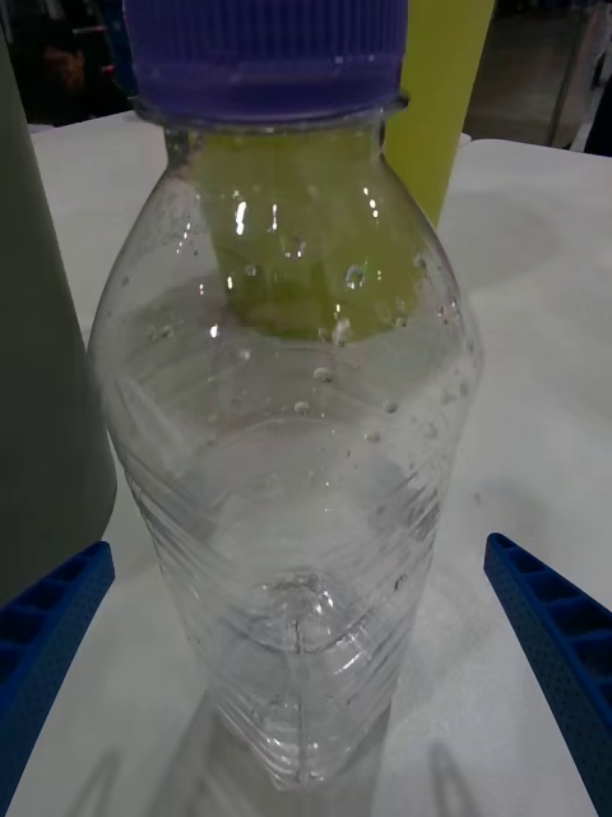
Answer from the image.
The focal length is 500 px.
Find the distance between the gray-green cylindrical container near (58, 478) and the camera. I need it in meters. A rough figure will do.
Somewhere near 0.19 metres.
